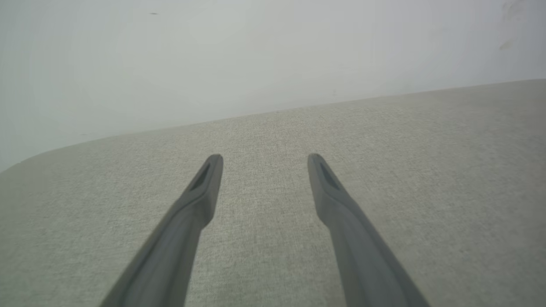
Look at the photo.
Prompt: Check whether the camera can see a pale wall. Yes or no?
Response: Yes

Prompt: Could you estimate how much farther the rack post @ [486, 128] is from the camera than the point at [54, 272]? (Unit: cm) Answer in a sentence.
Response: I'd need a view that shows the rack post, and this one doesn't.

Prompt: Report the point-to-point distance between the point at [200, 17] and the point at [484, 254]. (Unit: cm) Tell me briefly.
Response: Close to 51.8 cm.

